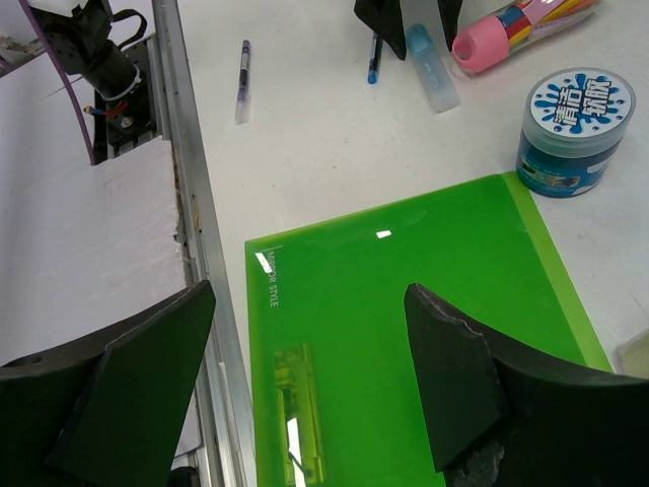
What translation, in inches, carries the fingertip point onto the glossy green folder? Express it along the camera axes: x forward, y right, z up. [5.4, 0.7, -4.2]
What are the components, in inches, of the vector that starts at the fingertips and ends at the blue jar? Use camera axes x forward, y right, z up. [4.3, 6.9, 4.2]
